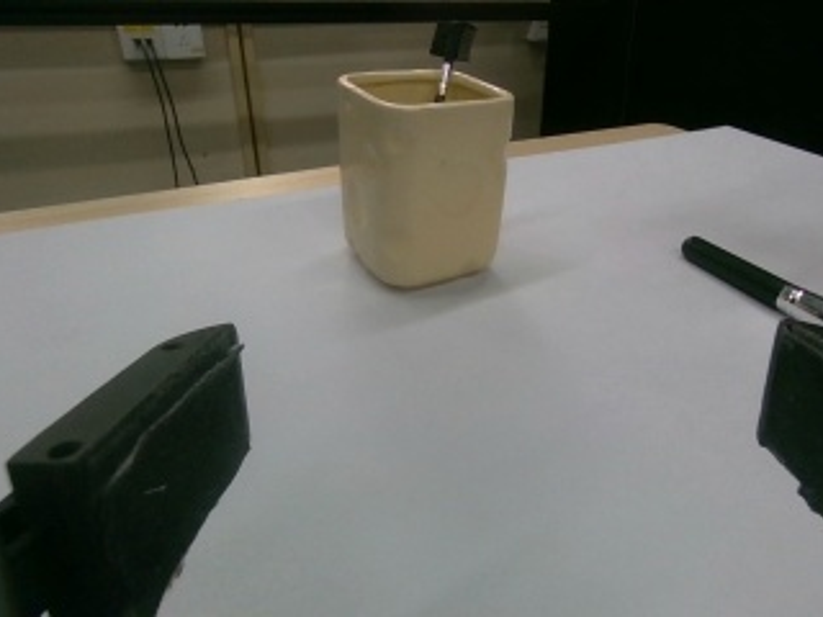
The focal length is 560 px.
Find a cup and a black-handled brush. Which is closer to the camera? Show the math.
Cup: at (423, 147), depth: about 28.1 cm
Black-handled brush: at (453, 39), depth: about 34.2 cm
Depths: 28.1 < 34.2
Closer: cup
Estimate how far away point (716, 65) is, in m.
1.217
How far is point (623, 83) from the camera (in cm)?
146.5
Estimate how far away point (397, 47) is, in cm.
156.6
